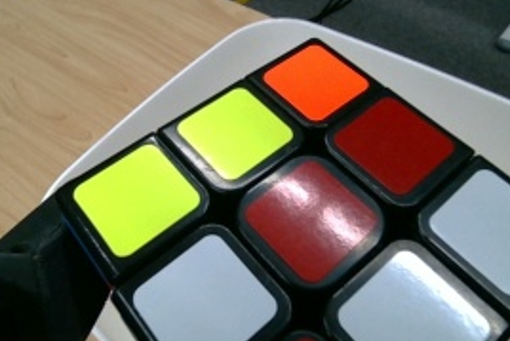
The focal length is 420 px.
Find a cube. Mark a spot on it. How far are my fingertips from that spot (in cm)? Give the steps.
Where the fingertips would meet: at (286, 201), depth ~ 11.2 cm
Cube: at (318, 235), depth ~ 6.8 cm
Ahead = object depth - fingertip depth = 6.8 - 11.2 = -4.4 cm
Right of the fingertips ~ 0.2 cm
Down from the fingertips ~ 0.3 cm
Distance = sqrt(ahead**2 + right**2 + down**2) = sqrt((-4.4)**2 + 0.2**2 + 0.3**2) = 4.4 cm
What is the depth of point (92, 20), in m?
0.493
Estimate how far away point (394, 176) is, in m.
0.073
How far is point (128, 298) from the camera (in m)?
0.063
